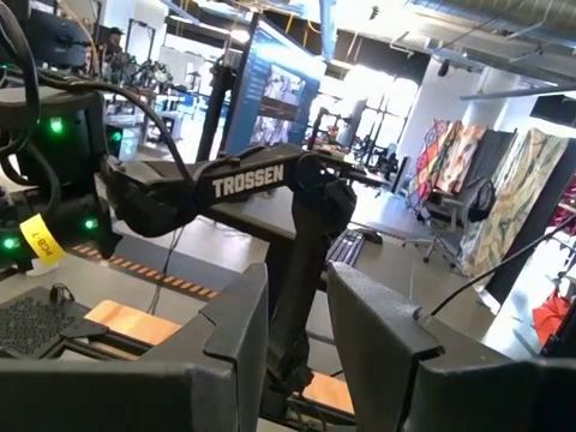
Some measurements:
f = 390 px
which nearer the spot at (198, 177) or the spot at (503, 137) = spot at (198, 177)
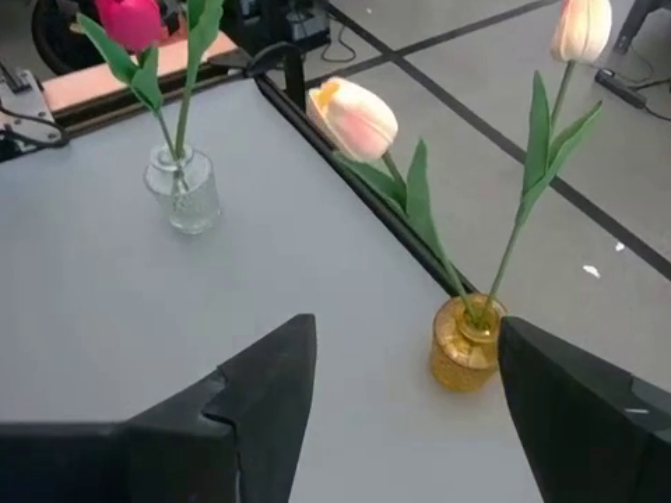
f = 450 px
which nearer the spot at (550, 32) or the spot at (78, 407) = spot at (78, 407)
